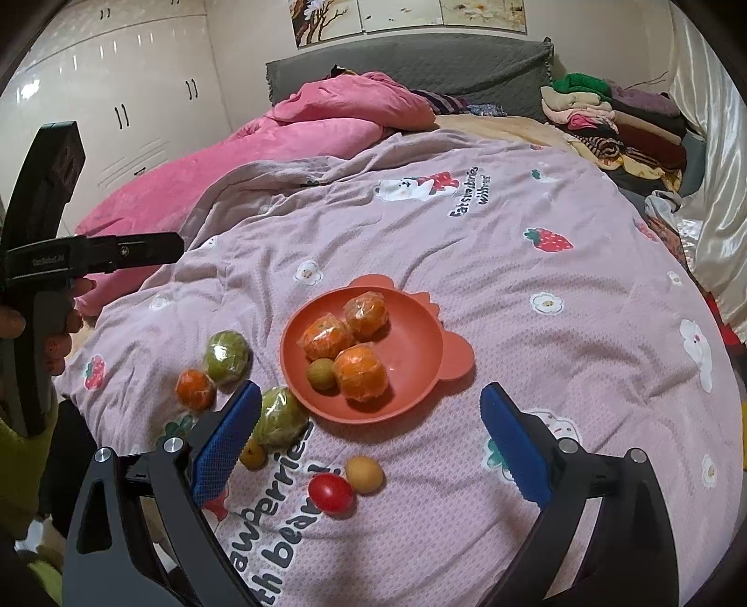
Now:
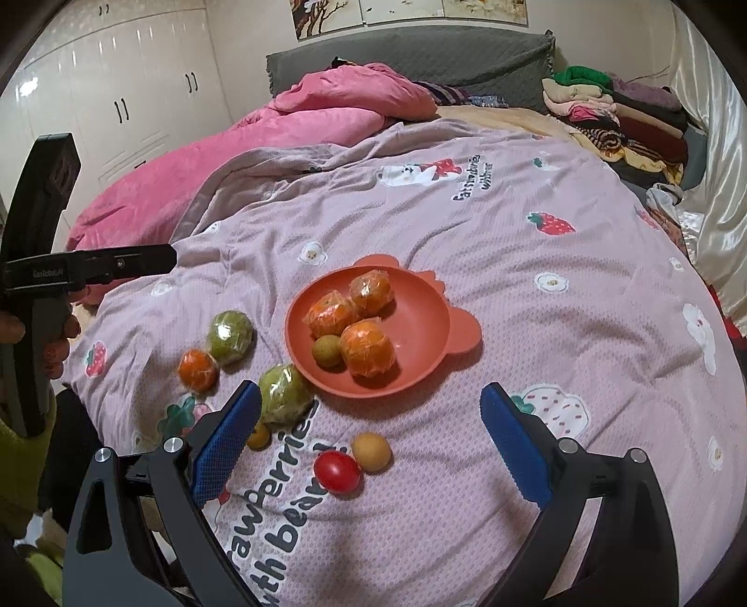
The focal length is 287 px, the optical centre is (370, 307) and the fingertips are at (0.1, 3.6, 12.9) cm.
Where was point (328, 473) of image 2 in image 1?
[321, 494]
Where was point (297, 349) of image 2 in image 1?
[292, 371]
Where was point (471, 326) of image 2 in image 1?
[464, 351]
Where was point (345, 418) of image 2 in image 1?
[339, 441]
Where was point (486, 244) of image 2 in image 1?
[481, 263]
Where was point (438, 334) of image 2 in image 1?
[432, 358]
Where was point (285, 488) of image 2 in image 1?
[281, 507]
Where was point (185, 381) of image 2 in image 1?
[183, 399]
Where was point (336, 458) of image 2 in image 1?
[330, 480]
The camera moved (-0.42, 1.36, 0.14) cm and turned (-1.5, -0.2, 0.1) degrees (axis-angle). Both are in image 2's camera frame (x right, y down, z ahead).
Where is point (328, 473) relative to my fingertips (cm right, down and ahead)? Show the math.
Match in image 1: (321, 494)
Lens distortion: too large to triangulate
Estimated depth ≈ 15.8 cm
Right of the camera ≈ -2.7 cm
Down from the camera ≈ 10.4 cm
From the fingertips = (right, down, depth) − fingertips = (-2.7, 10.4, 15.8) − (0.1, 3.6, 12.9) = (-2.8, 6.8, 2.9) cm
Between the fingers? no
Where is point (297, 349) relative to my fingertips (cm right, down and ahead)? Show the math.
Match in image 1: (292, 371)
Lens distortion: too large to triangulate
Estimated depth ≈ 23.3 cm
Right of the camera ≈ -6.1 cm
Down from the camera ≈ 3.5 cm
From the fingertips = (right, down, depth) − fingertips = (-6.1, 3.5, 23.3) − (0.1, 3.6, 12.9) = (-6.2, -0.1, 10.4) cm
Between the fingers? no
